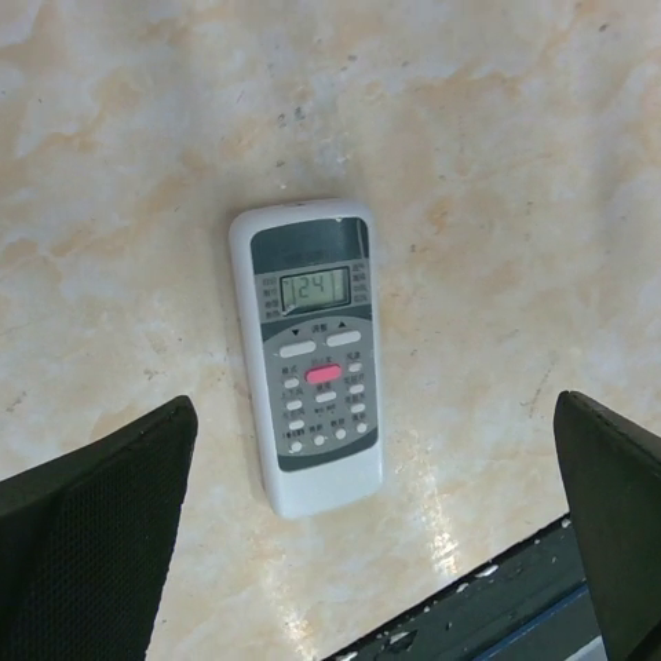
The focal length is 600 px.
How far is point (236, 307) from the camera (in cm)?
23.0
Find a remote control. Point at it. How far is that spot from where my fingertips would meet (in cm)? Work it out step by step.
Where the fingertips would meet: pixel (378, 408), depth ≈ 14.9 cm
Remote control: pixel (302, 262), depth ≈ 21.8 cm
Ahead = object depth − fingertip depth = 21.8 − 14.9 = 6.9 cm
Right of the fingertips ≈ -2.8 cm
Down from the fingertips ≈ -4.4 cm
Total distance = √(ahead² + right² + down²) = √(6.9² + (-2.8)² + (-4.4)²) = 8.6 cm
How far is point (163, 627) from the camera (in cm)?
26.5
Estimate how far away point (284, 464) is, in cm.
24.4
